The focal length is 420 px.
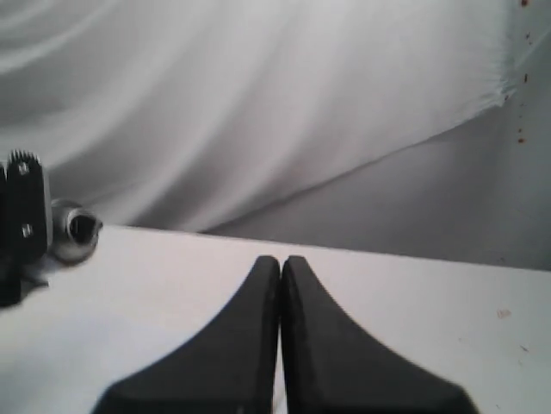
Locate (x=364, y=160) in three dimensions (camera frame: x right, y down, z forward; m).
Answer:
(0.208, -0.068, 0.984)

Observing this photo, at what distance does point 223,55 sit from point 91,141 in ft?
1.511

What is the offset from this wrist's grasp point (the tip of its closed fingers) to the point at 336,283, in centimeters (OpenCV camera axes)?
(9.2, 10.8, 52.7)

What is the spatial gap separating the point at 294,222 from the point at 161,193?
0.372 meters

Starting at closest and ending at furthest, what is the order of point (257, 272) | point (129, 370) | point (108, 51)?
point (257, 272)
point (129, 370)
point (108, 51)

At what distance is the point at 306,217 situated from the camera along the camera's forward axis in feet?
3.521

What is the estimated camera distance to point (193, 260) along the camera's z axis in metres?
0.764

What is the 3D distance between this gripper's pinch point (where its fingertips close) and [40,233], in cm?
31.2

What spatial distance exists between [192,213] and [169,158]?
0.165 metres

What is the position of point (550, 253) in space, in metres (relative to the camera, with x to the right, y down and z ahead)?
(0.600, 0.137, 0.933)

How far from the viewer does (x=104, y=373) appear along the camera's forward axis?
1.617ft

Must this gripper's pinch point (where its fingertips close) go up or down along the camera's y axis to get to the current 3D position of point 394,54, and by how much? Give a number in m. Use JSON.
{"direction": "up", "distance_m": 0.322}

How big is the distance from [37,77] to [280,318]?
1320 millimetres

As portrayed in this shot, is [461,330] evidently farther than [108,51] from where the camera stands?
No

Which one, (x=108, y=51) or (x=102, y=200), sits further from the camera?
(x=102, y=200)

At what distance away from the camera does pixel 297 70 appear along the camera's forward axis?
973 millimetres

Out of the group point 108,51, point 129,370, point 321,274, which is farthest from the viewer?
point 108,51

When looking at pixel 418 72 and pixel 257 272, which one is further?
pixel 418 72

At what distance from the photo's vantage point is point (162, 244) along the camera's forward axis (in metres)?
0.850

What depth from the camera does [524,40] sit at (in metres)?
0.860

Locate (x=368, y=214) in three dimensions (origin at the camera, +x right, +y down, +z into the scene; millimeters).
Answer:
(224, 58, 1019)

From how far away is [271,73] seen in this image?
39.11 inches

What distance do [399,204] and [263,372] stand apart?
974mm

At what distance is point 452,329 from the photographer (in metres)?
0.519

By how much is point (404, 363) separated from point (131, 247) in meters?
0.848

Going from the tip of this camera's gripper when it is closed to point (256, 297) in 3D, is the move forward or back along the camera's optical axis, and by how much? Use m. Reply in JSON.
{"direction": "back", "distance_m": 0.030}

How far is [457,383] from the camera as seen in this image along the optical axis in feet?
1.429
